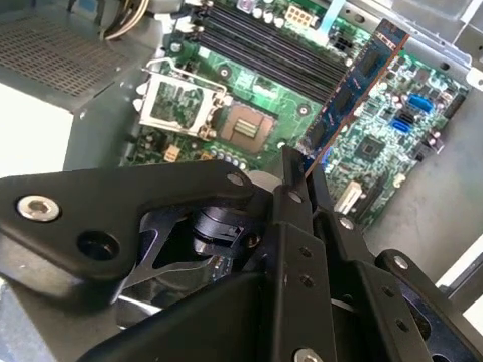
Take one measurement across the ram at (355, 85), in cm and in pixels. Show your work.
Physical span ≈ 5.5 cm
Edges: (309, 155), (396, 26)
Apparent span = √((396 - 309)² + (155 - 26)²) = 156 px
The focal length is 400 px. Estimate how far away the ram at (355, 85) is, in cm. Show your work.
Depth = focal length × physical span / apparent span = 400 × 5.5 / 156 = 14.1 cm
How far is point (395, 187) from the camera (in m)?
0.39
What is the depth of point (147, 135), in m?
0.35
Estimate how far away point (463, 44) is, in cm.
33.3
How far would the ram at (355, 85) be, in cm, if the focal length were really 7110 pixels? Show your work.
Depth = focal length × physical span / apparent span = 7110 × 5.5 / 156 = 250.7 cm
